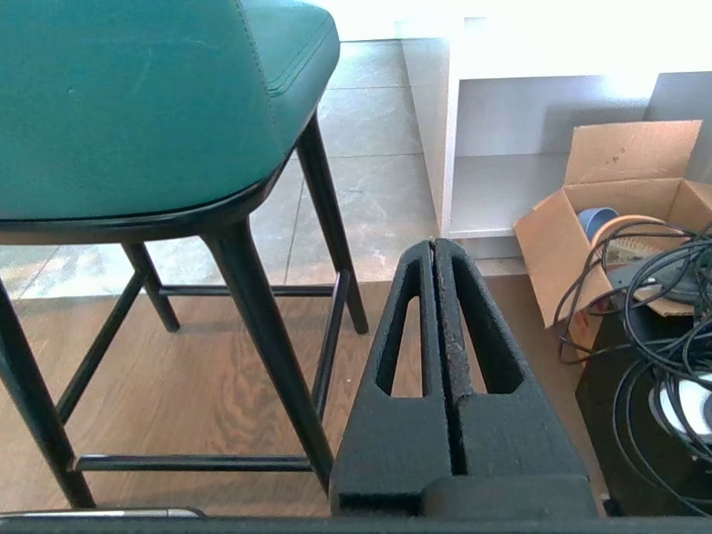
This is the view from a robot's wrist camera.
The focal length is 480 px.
1. Please determine how far apart the spot at pixel (177, 404) and the spot at pixel (306, 411) are. Measure in millimetres. Just the number.
424
2. In terms of distance to the camera, which is greater: the spot at pixel (94, 300) or the spot at pixel (229, 99)?
spot at pixel (94, 300)
3. How far is the spot at pixel (641, 87) from where the picture was taken, in millimetres? Just the number.
1094
